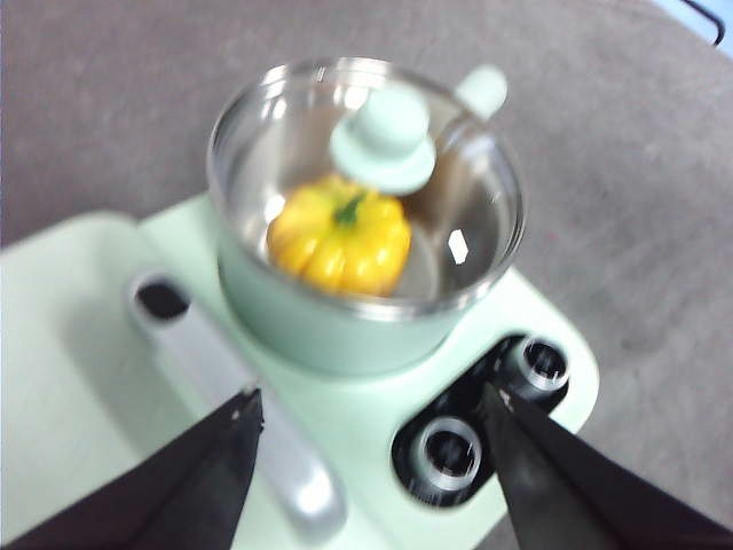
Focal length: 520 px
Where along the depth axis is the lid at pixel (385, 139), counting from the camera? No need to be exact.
22 cm
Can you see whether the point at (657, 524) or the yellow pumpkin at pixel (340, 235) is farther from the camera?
The yellow pumpkin at pixel (340, 235)
